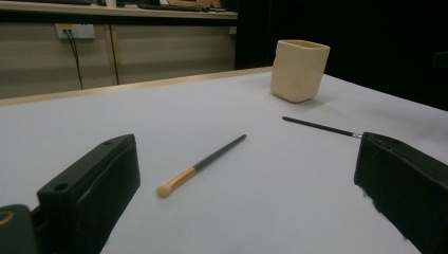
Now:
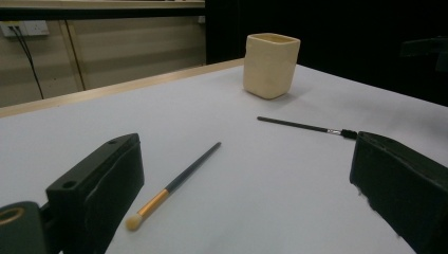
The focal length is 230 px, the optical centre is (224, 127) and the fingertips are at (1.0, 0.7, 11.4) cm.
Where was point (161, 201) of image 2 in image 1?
[189, 177]
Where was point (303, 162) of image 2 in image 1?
[325, 160]
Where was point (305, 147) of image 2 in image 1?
[329, 147]
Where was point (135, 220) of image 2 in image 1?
[166, 189]
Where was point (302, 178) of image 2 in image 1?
[323, 174]
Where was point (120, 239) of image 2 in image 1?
[152, 203]
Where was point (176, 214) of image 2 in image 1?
[202, 189]
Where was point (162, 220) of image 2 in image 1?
[189, 193]
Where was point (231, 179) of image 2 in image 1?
[254, 167]
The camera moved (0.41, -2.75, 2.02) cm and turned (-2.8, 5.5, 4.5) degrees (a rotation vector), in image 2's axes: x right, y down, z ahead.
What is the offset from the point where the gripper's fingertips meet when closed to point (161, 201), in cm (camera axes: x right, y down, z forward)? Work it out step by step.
Same point in image 1: (189, 177)
Lens distortion: small
Without the rotation = (189, 177) rotated by (2.8, -5.5, -4.5) degrees = (170, 170)
Disparity in y = 170 − 201 = -31 px
Pixels from centre = 170 − 127 = 43 px
Depth = (focal length × move down − pixels from centre × move ahead) ÷ disparity = (230 × (-2.75) − 43 × 2.02) ÷ (-31) = (-632.5 − 86.86) ÷ (-31) = -719.36 ÷ (-31) = 23.2 cm
Right of the camera = (x − centre x) × depth ÷ focal length = (161 − 224) × 23.2 ÷ 230 = -6.4 cm
Down from the camera = (y − centre y) × depth ÷ focal length = (201 − 127) × 23.2 ÷ 230 = 7.5 cm
Offset = (right, down, depth) − fingertips = (-6.4, 7.5, 23.2) − (1.0, 0.7, 11.4) = (-7.4, 6.8, 11.8) cm
Would closing now pinch that exact spot? no
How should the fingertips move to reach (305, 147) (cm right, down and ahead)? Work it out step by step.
Same point in image 1: (329, 147)
Lens distortion: small
Without the rotation = (329, 147) rotated by (2.8, -5.5, -4.5) degrees = (304, 128)
Disparity in y = 128 − 147 = -19 px
Pixels from centre = 128 − 127 = 1 px
Depth = (focal length × move down − pixels from centre × move ahead) ÷ disparity = (230 × (-2.75) − 1 × 2.02) ÷ (-19) = (-632.5 − 2.02) ÷ (-19) = -634.52 ÷ (-19) = 33.4 cm
Right of the camera ≈ 11.9 cm
Down from the camera ≈ 3.0 cm
Offset = (right, down, depth) − fingertips = (11.9, 3.0, 33.4) − (1.0, 0.7, 11.4) = (10.9, 2.3, 22.0) cm
Would closing now pinch that exact spot? no
